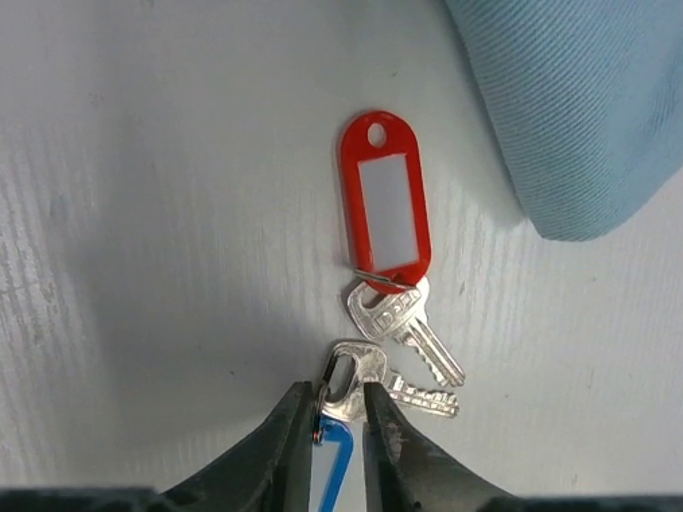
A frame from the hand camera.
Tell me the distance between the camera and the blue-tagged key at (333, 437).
Roughly 158 millimetres.
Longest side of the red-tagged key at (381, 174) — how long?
I'd guess 48 millimetres.
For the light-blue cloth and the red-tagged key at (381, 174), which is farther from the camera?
That's the red-tagged key.
